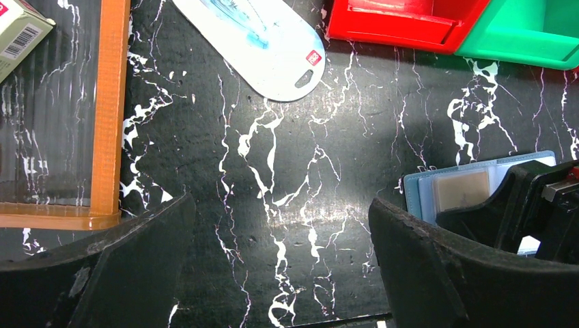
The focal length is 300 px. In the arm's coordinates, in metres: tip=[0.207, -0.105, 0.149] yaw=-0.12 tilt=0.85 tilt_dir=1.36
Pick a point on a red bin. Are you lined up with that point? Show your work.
Red bin: pixel (429, 25)
Where the gripper would land if lowered vertically: (265, 180)
Gap right in the image: about 0.135 m
Gap up in the image: about 0.135 m
Image right, in the arm's axes = (cos(yaw), sin(yaw)) = (cos(-0.12), sin(-0.12)) = (0.993, -0.120)
Image up, in the arm's axes = (-sin(yaw), cos(yaw)) = (0.120, 0.993)
Move = gap right * image right + gap up * image up = 0.135 * (0.993, -0.120) + 0.135 * (0.120, 0.993) = (0.150, 0.118) m
New position = tip + move = (0.207, -0.105) + (0.150, 0.118) = (0.357, 0.013) m
Length of the move = sqrt(0.150^2 + 0.118^2) = 0.191 m
Lined up (within 0.02 m)? 0.191 >= 0.02, so no
